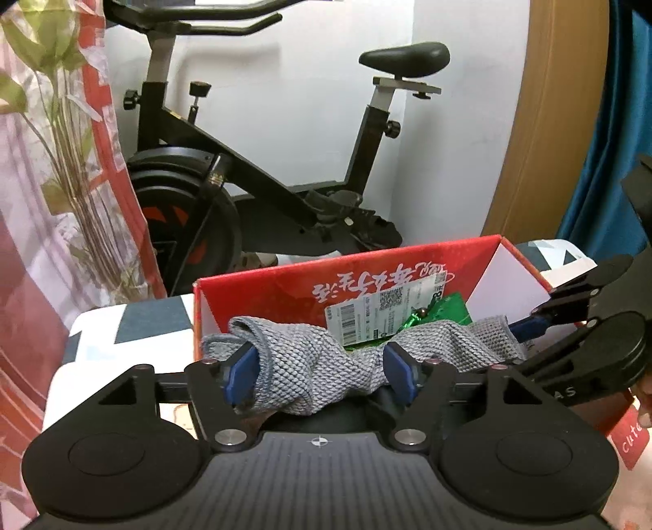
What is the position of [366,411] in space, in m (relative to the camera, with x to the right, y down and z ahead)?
(0.037, 0.110, 0.228)

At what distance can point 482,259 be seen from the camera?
0.30m

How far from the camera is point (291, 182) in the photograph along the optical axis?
3.552 feet

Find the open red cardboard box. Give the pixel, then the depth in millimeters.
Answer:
(285, 293), 247 millimeters

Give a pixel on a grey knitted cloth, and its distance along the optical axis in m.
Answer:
(310, 367), 0.195 m

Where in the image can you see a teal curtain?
(603, 163)

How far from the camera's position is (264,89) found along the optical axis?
84.6 cm

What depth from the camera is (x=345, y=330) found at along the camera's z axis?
29.6cm

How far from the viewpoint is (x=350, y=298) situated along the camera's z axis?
0.888 ft

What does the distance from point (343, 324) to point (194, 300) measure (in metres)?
0.14

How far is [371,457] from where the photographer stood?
5.4 centimetres

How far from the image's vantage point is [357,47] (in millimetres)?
814

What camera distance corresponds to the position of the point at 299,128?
962 millimetres

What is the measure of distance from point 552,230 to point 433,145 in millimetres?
483

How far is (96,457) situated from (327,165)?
1125mm

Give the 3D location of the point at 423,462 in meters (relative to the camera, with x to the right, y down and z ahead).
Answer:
(0.021, 0.038, 0.051)

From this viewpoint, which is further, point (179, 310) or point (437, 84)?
point (437, 84)

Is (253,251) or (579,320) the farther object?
(253,251)

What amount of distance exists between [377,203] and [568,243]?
0.84 meters

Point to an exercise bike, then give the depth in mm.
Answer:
(245, 183), 775 mm

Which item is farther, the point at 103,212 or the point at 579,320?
the point at 103,212
